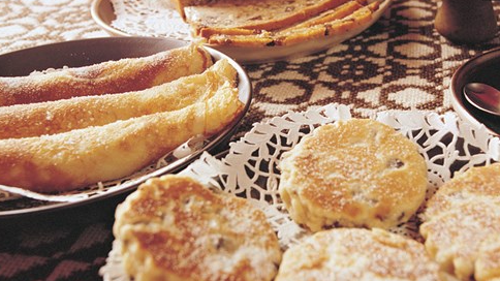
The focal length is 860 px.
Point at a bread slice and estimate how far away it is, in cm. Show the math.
Location: (304, 28)
Edge pixels: (211, 44), (376, 9)
Apparent size = sqrt((376 - 211)^2 + (44 - 9)^2) = 169 px
Actual size: about 12.6 cm
Distance = focal length * actual size / apparent size = 860 * 12.6 / 169 = 64.1 cm
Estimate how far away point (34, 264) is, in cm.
46.0
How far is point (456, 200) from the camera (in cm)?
45.3
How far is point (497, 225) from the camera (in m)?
0.434
